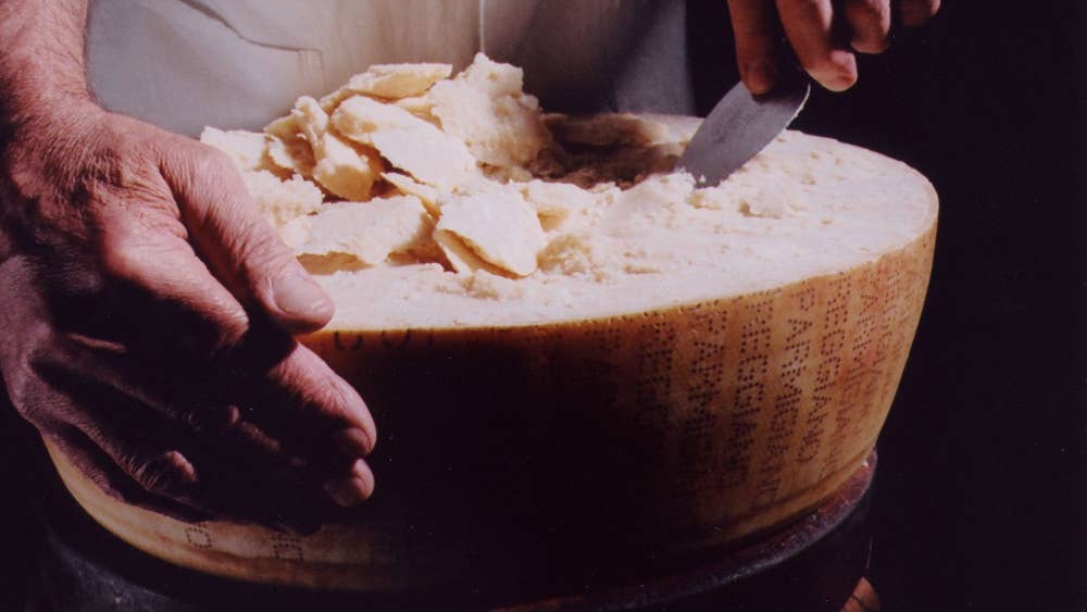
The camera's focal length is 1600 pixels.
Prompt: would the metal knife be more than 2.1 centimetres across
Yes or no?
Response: yes

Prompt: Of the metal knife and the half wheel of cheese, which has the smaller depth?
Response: the half wheel of cheese

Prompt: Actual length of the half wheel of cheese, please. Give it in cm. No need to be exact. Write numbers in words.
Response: thirty-seven centimetres

